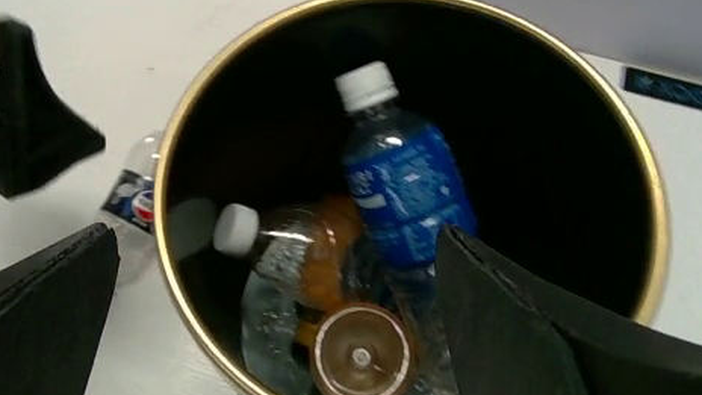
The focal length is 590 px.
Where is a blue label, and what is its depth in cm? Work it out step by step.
Pixel: (409, 189)
Edges: (365, 223), (460, 180)
Apparent size = sqrt((460 - 365)^2 + (223 - 180)^2) = 104 px
Actual size ≈ 5.9 cm
Depth = focal length * actual size / apparent size = 590 * 5.9 / 104 = 33.5 cm
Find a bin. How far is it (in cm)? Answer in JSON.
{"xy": [552, 155], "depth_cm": 31.7}
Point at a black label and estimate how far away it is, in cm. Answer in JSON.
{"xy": [648, 83], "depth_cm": 60.9}
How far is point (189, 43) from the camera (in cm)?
64.9
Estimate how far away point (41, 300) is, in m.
0.105
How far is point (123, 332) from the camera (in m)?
0.506
